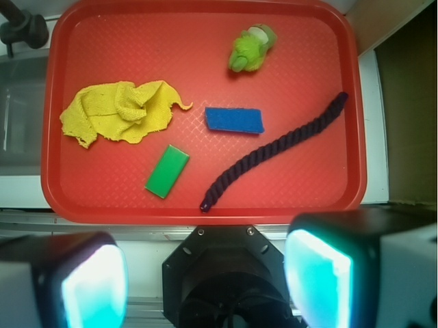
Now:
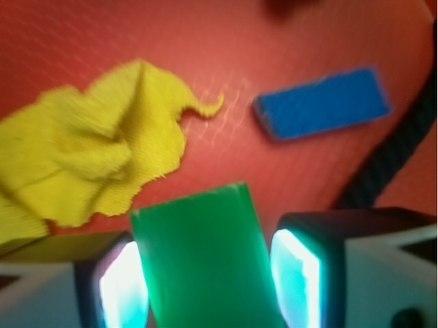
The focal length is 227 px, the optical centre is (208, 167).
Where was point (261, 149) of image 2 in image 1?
[203, 132]
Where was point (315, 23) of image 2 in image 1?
[247, 84]
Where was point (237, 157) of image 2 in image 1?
[191, 132]
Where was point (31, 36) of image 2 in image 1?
[119, 52]
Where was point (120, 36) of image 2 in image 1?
[158, 66]
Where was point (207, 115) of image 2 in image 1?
[183, 109]
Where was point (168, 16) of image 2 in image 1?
[182, 63]
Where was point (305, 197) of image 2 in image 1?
[217, 160]
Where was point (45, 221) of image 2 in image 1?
[97, 134]
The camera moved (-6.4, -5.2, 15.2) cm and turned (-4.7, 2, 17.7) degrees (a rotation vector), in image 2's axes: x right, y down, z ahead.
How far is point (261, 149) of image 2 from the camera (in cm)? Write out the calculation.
Same point in image 1: (203, 132)
Lens distortion: small
With the camera's turn undone = (203, 132) rotated by (4.7, -2, -17.7) degrees = (182, 117)
Parallax in x = 182 − 261 = -79 px
Pixels from centre = 182 − 208 = -26 px
Depth = (focal length × move right − pixels from centre × move ahead) / parallax = (227 × (-6.4) − (-26) × 15.2) / (-79) = (-1452.8 − (-395.2)) / (-79) = -1057.6 / (-79) = 13.4 cm
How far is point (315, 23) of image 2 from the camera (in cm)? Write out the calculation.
Same point in image 1: (247, 84)
Lens distortion: too large to triangulate
Estimated depth ≈ 13.4 cm
